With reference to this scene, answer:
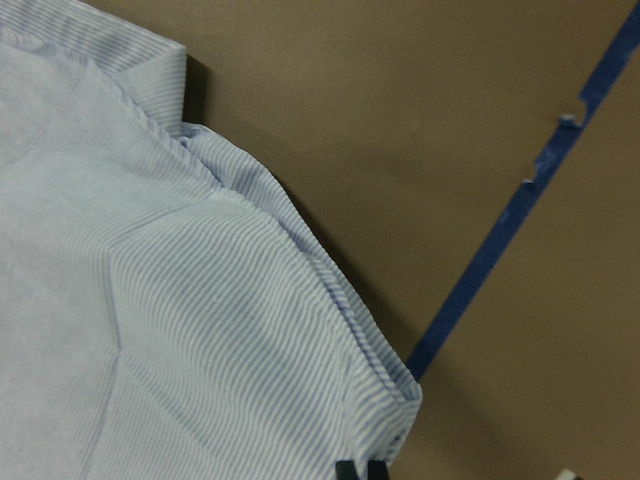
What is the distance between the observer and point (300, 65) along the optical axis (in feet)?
0.80

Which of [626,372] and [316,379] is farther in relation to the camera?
[626,372]

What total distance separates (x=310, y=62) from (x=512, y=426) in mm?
215

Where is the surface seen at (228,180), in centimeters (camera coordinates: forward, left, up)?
(22.8, 4.6, 2.9)

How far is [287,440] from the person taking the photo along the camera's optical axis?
0.20 metres

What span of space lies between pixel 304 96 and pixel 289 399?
152 millimetres

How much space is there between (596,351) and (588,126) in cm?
10.6

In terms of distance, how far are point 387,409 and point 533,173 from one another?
0.434 ft

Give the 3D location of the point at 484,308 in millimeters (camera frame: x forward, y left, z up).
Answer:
(231, -82, -35)

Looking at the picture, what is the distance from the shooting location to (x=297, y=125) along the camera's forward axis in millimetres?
246

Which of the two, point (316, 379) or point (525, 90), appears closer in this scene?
point (316, 379)

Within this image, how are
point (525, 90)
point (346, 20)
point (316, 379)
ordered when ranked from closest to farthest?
1. point (316, 379)
2. point (525, 90)
3. point (346, 20)

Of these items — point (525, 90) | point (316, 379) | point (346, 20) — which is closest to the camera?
point (316, 379)

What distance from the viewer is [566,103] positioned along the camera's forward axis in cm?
21.2

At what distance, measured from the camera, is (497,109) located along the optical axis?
0.729 ft

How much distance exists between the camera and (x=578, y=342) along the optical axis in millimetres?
222

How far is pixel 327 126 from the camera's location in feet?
0.80

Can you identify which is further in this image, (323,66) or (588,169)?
(323,66)

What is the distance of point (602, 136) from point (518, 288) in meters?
0.08

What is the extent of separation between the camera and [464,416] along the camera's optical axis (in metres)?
0.24

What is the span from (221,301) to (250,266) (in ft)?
0.07

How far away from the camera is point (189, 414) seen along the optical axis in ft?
0.74

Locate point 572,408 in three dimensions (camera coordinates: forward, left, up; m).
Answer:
(0.227, -0.123, -0.084)
